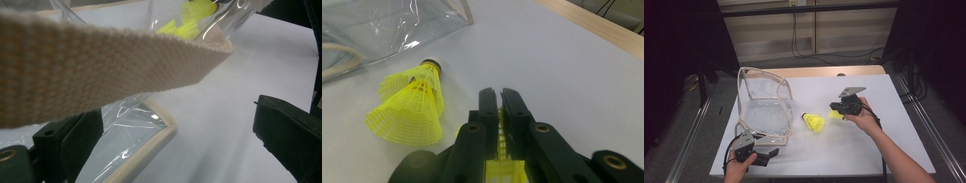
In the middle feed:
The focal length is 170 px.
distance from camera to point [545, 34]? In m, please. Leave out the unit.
0.276
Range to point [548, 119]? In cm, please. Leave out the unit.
18.9
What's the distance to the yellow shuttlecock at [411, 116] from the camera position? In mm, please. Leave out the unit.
178
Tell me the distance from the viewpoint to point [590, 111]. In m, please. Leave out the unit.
0.197
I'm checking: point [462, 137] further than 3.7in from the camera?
No
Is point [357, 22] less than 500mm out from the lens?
Yes
